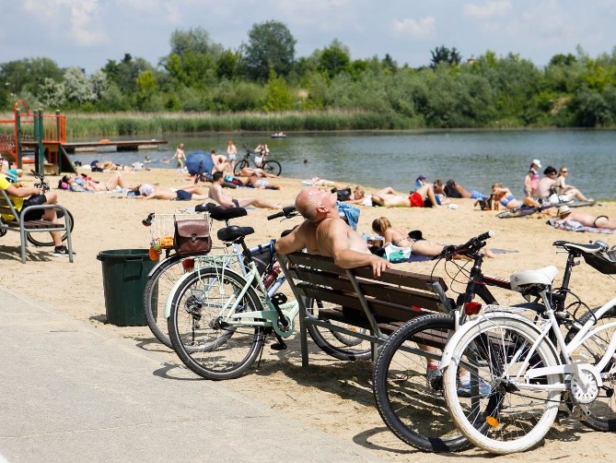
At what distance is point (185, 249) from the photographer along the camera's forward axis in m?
6.73

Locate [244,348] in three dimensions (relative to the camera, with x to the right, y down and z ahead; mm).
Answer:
(-431, 790, 6559)

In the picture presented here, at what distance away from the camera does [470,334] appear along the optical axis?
461cm

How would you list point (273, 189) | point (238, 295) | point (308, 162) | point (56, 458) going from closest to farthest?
point (56, 458) → point (238, 295) → point (273, 189) → point (308, 162)

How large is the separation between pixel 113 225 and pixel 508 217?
7.63 m

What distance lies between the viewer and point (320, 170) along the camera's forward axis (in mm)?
40092

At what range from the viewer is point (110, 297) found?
7738mm

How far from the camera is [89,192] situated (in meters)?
22.8

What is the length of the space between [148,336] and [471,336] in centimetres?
344

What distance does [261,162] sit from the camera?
110 feet

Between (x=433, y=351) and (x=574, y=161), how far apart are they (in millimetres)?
43701

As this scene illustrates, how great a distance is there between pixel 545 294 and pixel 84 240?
998cm

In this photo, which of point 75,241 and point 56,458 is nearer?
point 56,458

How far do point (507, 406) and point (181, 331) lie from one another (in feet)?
7.25

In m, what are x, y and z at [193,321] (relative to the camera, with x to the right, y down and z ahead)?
(-0.73, 0.57, 6.19)

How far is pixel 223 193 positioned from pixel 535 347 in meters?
14.4

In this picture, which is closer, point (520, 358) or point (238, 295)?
point (520, 358)

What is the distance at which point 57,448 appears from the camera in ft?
14.9

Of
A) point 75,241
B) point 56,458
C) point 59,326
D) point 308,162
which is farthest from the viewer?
point 308,162

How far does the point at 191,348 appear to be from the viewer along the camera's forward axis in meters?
6.21

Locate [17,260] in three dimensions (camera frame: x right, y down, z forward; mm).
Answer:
(-3418, 341, 11419)

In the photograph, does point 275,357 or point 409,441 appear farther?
point 275,357

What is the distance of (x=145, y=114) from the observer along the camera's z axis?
76761mm
